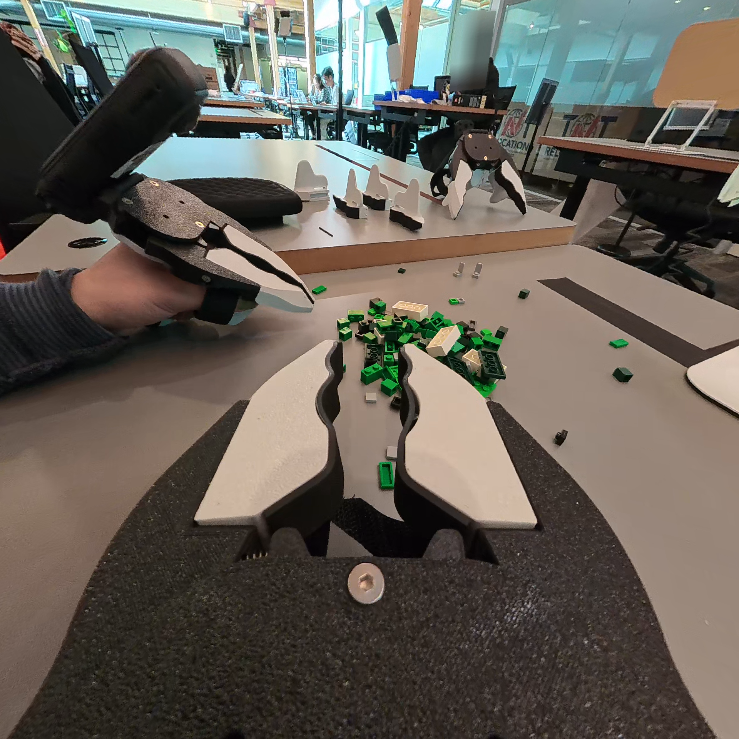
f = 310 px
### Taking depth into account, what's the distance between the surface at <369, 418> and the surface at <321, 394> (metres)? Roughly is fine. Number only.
0.12

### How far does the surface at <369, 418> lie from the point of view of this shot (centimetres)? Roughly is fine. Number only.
22

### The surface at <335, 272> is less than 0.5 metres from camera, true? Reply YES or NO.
YES

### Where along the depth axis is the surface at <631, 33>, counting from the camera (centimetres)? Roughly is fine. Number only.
299

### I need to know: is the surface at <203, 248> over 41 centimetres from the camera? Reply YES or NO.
NO

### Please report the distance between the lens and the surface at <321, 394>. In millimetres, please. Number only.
96

